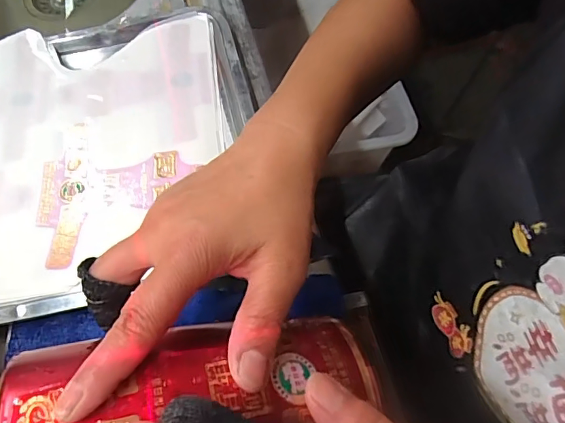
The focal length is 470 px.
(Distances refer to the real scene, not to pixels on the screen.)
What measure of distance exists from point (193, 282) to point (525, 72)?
0.669 ft

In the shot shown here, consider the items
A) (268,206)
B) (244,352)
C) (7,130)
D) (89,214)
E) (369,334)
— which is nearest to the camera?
(244,352)

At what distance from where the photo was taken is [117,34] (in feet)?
1.449

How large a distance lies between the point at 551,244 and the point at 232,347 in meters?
0.152

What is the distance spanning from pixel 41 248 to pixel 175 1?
30.0 cm

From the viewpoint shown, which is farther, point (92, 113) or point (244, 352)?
point (92, 113)

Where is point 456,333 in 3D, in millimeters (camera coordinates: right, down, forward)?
(104, 74, 320)

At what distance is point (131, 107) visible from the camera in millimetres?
410

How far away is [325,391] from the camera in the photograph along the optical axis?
215 millimetres

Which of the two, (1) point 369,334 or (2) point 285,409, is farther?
(1) point 369,334

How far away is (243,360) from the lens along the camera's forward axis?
0.685 feet

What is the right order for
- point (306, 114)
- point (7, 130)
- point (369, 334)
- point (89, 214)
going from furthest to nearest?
point (7, 130)
point (89, 214)
point (369, 334)
point (306, 114)

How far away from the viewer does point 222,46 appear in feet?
1.418

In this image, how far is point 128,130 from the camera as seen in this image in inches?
15.63

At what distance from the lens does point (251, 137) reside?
0.262m

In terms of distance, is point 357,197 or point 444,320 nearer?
point 444,320

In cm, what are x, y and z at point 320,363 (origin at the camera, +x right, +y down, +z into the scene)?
(1.6, 7.1, 23.3)

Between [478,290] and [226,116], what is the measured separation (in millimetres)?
233

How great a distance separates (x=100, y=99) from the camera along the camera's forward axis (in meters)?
0.411

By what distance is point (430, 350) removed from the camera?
0.348m

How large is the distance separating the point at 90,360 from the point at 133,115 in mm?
269

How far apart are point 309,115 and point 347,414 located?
148 millimetres

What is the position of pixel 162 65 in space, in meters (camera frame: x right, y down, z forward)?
(-0.116, -0.140, 0.425)
